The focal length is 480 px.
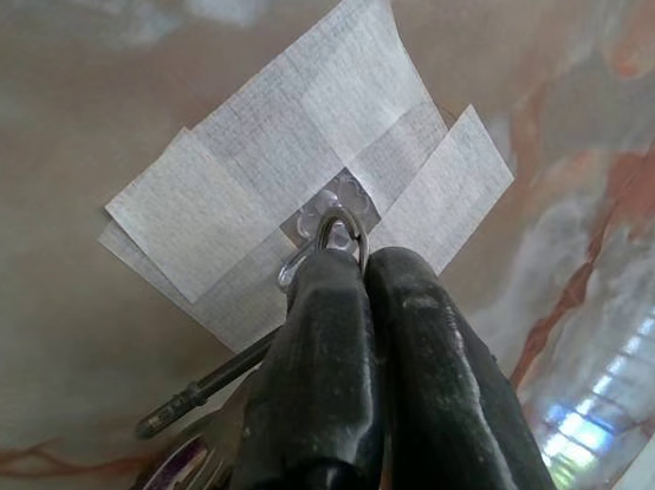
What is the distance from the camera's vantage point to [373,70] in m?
0.12

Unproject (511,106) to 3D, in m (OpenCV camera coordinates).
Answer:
(0.057, -0.043, 0.148)

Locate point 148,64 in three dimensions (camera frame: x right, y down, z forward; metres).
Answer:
(-0.037, -0.038, 0.098)

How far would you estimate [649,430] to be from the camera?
0.27 meters

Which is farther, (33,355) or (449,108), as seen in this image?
(449,108)

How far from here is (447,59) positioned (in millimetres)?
131

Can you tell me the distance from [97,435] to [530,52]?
16.2 centimetres

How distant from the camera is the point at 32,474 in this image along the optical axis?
115mm

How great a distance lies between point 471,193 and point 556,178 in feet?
0.13

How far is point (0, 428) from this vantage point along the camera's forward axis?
0.355 feet

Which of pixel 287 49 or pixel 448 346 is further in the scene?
pixel 287 49

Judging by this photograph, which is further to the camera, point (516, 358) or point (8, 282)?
point (516, 358)

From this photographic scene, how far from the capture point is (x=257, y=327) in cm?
13.0

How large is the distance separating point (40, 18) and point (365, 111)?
0.07 m

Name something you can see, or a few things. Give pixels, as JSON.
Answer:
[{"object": "key ring", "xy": [342, 228]}, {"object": "small clear hook", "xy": [291, 272]}]

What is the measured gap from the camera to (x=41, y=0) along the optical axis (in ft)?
0.28

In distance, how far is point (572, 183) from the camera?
0.571 feet

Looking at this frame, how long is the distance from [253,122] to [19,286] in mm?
62
